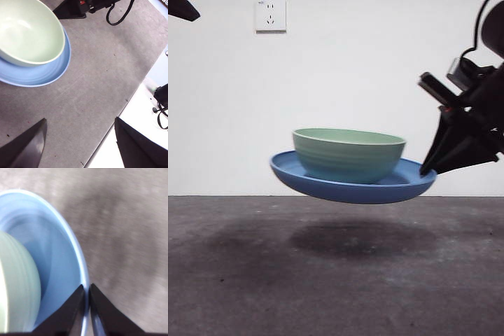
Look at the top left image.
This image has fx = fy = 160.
**Question:** Find: distance between gripper tips and the green bowl located at (22,32).
**Answer:** Approx. 28.6cm.

